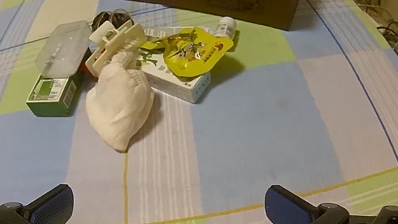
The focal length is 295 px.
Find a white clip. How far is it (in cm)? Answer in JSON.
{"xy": [113, 41], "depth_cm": 33.7}
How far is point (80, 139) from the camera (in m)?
0.34
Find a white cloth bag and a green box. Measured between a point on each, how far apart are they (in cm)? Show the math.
White cloth bag: pixel (120, 101), depth ≈ 30.0 cm
Green box: pixel (52, 92), depth ≈ 35.2 cm
Difference across the image ≈ 10.1 cm
Depth difference = 35.2 - 30.0 = 5.2 cm
Straight-line distance = √(difference across the image² + depth difference²) = √(10.1² + 5.2²) = 11.4 cm
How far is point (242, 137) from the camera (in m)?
0.30
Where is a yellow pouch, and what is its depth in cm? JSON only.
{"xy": [193, 52], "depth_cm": 34.6}
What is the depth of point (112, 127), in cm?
31.1
